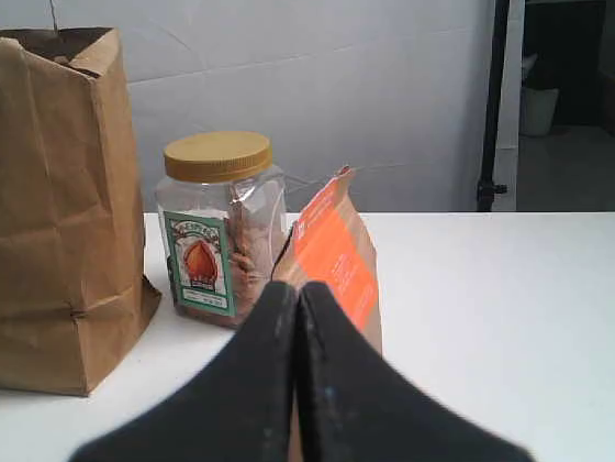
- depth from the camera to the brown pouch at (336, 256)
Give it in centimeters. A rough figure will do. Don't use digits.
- Thirty-three centimetres.
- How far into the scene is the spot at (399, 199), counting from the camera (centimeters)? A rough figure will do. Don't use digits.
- One hundred two centimetres.
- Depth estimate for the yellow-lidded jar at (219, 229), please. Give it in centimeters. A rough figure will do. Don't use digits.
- Forty-six centimetres.
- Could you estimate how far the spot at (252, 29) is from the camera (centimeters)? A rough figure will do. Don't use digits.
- Eighty-eight centimetres.
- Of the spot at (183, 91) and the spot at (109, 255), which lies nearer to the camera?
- The spot at (109, 255).
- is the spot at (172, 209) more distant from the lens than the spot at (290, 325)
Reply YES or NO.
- YES.
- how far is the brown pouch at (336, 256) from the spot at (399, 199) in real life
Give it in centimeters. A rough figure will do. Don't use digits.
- Seventy-one centimetres.
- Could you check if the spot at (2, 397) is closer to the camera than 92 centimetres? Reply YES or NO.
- YES.
